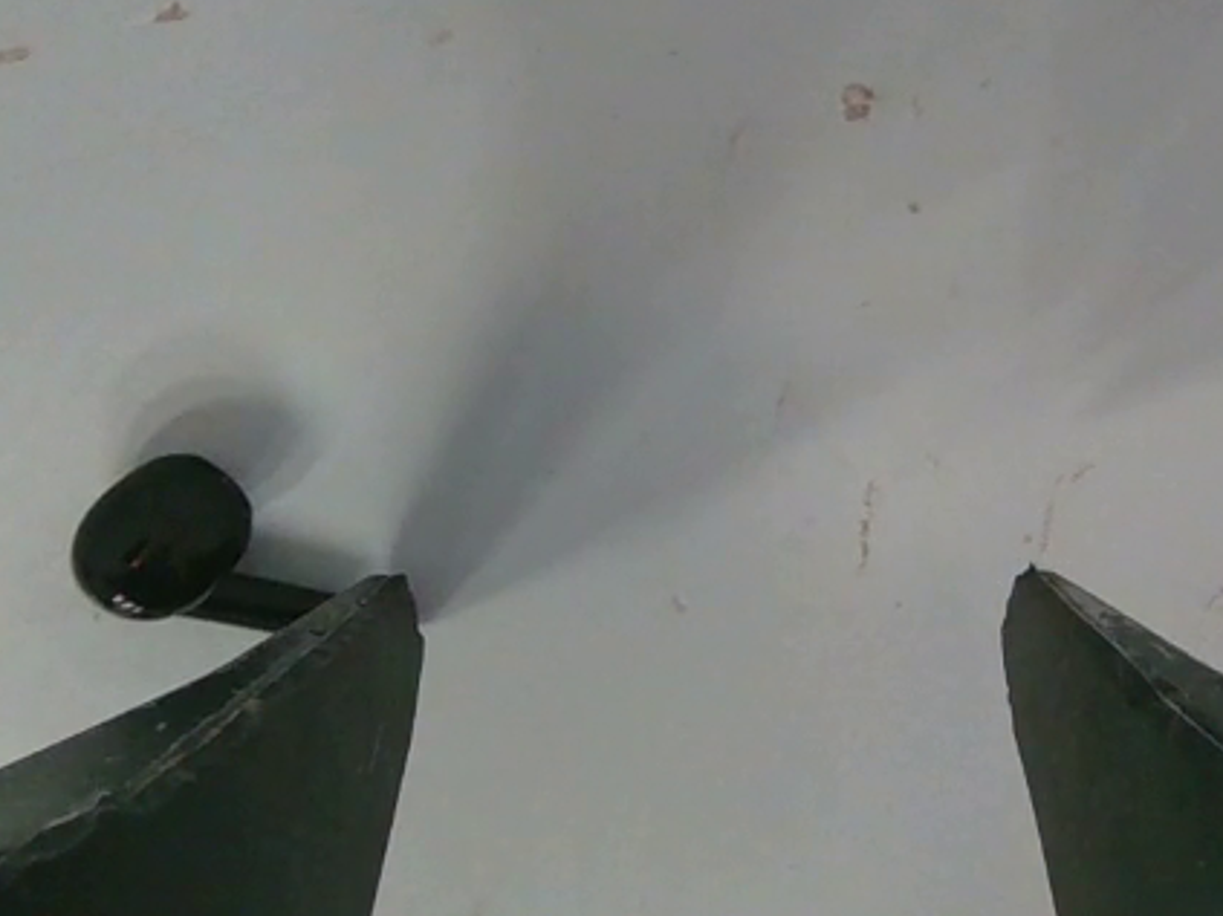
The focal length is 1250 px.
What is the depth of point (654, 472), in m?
0.154
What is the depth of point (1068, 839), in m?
0.124
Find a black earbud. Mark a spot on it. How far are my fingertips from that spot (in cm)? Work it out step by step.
Where the fingertips would meet: pixel (708, 593), depth ≈ 14.9 cm
Black earbud: pixel (163, 538), depth ≈ 13.2 cm
Forward = object depth − fingertip depth = 13.2 − 14.9 = -1.7 cm
Right of the fingertips ≈ -5.8 cm
Down from the fingertips ≈ -0.8 cm
Distance = √(forward² + right² + down²) = √((-1.7)² + (-5.8)² + (-0.8)²) = 6.1 cm
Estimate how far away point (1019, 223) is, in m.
0.153
